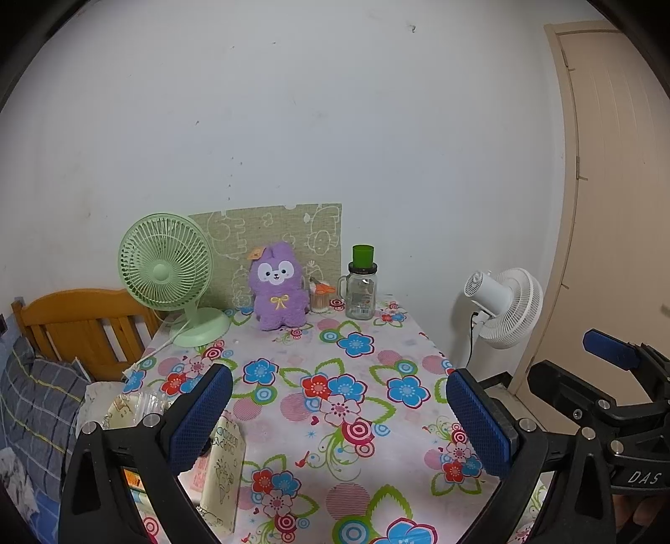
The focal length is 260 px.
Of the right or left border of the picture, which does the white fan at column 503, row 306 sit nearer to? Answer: Right.
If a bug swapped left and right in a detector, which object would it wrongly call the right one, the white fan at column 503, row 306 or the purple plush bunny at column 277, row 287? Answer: The purple plush bunny.
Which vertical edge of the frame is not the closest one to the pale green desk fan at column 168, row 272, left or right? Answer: Right.
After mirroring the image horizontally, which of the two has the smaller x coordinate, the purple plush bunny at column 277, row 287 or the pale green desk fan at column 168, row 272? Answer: The purple plush bunny.
